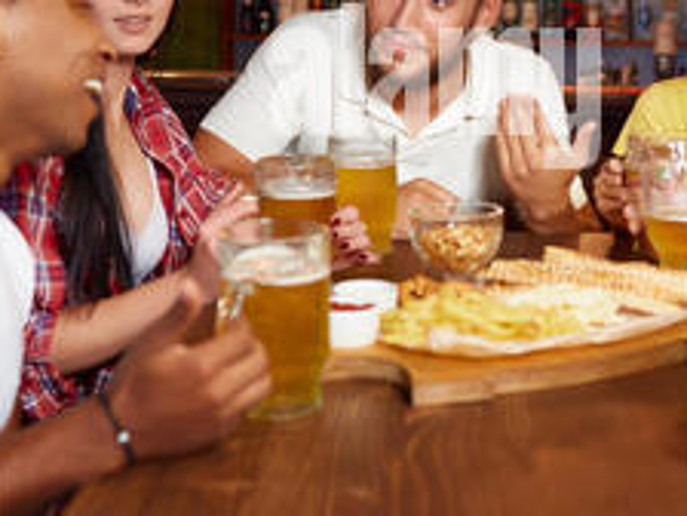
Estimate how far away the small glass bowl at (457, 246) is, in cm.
162.3
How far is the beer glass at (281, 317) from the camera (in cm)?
116.7
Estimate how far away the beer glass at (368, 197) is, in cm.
186.4
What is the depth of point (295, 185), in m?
1.693
